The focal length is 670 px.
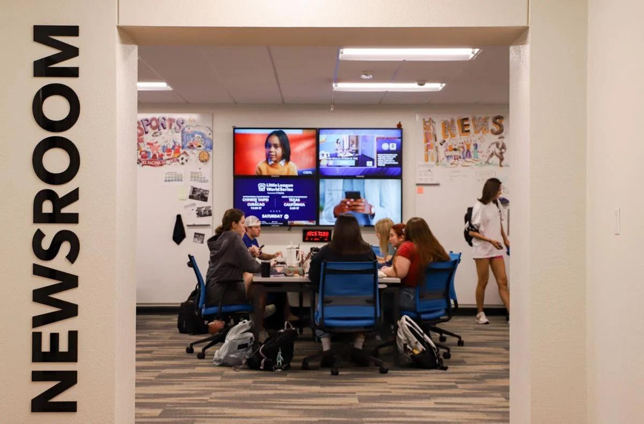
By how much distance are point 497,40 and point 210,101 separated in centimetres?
537

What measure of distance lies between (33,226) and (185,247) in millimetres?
5283

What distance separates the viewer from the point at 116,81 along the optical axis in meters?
3.33

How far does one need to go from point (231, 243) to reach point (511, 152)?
3.00 metres

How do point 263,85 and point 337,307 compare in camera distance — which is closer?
point 337,307

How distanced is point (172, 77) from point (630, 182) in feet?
16.6

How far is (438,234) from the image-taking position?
849 cm

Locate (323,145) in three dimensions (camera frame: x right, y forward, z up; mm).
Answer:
(17, 8406, 835)

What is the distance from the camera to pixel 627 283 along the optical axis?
113 inches

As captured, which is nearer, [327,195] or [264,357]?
[264,357]

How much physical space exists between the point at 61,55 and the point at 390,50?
10.8ft

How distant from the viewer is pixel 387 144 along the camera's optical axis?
8.41m

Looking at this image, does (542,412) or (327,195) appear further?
(327,195)

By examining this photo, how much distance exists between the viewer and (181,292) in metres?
8.58

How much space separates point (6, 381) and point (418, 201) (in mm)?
5950

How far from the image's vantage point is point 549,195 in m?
3.32

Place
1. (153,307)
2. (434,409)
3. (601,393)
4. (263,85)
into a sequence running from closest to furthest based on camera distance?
(601,393) < (434,409) < (263,85) < (153,307)

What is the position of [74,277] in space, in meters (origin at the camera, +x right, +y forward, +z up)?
(-1.22, 3.32, -0.32)

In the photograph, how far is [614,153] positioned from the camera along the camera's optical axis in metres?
3.00

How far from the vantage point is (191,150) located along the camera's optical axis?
28.0 ft

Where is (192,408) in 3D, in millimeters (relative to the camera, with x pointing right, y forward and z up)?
(-853, 4430, -1295)

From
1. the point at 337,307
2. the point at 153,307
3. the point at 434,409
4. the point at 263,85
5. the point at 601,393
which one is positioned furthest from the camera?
the point at 153,307

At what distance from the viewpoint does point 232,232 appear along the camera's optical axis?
6.07 meters
